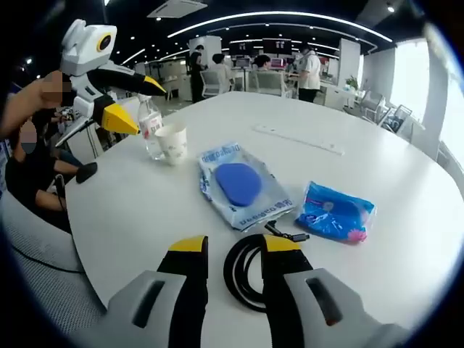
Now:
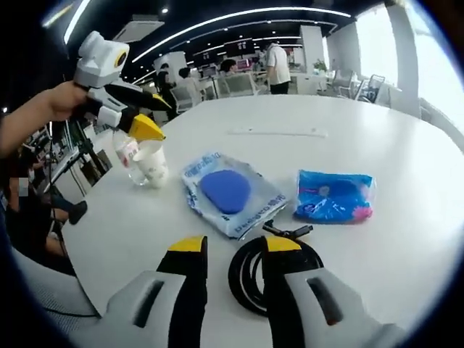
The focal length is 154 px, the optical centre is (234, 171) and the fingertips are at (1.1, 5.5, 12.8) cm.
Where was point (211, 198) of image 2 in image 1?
[223, 187]
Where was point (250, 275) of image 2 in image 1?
[243, 269]
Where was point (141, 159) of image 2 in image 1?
[163, 136]
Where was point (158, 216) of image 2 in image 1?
[168, 193]
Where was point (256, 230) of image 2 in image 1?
[258, 227]
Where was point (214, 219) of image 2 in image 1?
[223, 208]
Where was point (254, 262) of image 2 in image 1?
[250, 256]
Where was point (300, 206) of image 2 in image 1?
[303, 215]
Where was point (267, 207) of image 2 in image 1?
[273, 208]
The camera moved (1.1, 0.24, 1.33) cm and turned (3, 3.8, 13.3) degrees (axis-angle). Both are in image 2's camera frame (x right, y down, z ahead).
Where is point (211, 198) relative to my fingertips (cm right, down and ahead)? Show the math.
In image 1: (223, 187)
Lens distortion: small
Without the rotation = (223, 187) rotated by (-3, -3.8, -13.3) degrees = (218, 199)
Disparity in x = 218 - 211 = 7 px, too small to triangulate
Estimated depth ≈ 25.3 cm
Right of the camera ≈ -3.8 cm
Down from the camera ≈ 4.6 cm
Offset = (right, down, depth) - fingertips = (-3.8, 4.6, 25.3) - (1.1, 5.5, 12.8) = (-4.9, -0.9, 12.5) cm
If I closed now, would that point be between the fingertips? no
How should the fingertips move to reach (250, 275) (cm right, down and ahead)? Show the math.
In image 1: (243, 269)
Lens distortion: too large to triangulate
Estimated depth ≈ 14.1 cm
Right of the camera ≈ 1.8 cm
Down from the camera ≈ 11.7 cm
Offset = (right, down, depth) - fingertips = (1.8, 11.7, 14.1) - (1.1, 5.5, 12.8) = (0.7, 6.2, 1.3) cm
If I closed now, would that point be between the fingertips? no
